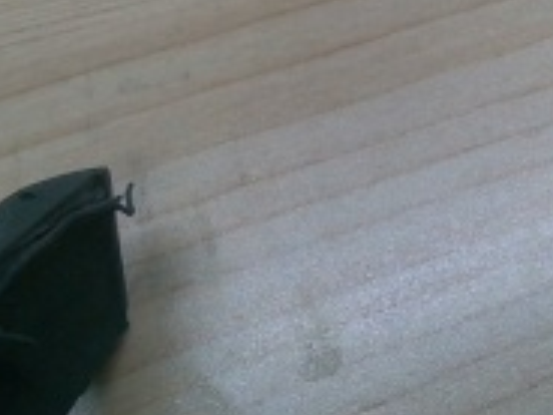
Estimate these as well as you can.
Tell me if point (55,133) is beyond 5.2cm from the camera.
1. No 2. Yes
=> 2.
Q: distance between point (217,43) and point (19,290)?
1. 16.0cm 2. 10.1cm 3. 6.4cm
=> 3.
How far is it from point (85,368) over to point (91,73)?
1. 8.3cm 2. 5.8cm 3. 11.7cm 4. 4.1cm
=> 2.
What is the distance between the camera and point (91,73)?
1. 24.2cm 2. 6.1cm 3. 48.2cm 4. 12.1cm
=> 4.
